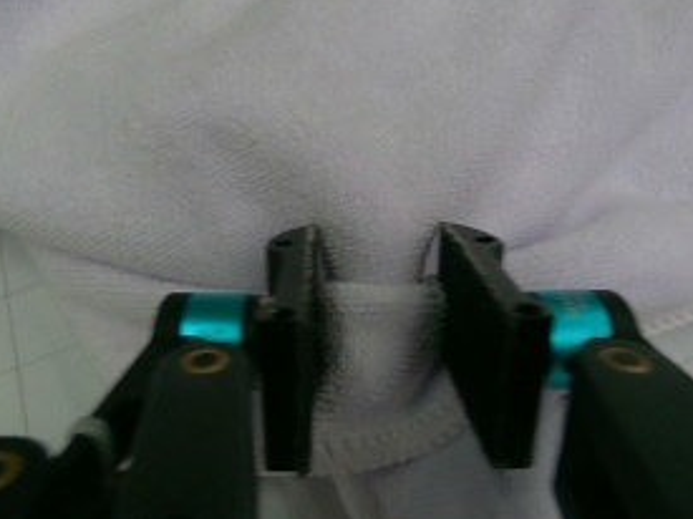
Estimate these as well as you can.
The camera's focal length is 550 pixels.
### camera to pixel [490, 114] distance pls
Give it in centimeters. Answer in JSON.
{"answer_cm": 13.7}

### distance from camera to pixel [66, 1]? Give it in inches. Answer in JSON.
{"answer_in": 6.6}

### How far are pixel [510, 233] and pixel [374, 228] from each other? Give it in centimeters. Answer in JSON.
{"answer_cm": 3.3}

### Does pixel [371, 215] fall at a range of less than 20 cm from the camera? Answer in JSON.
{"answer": true}

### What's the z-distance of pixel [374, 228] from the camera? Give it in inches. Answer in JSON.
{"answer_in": 4.6}

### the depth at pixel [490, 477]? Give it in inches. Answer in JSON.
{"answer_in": 3.6}

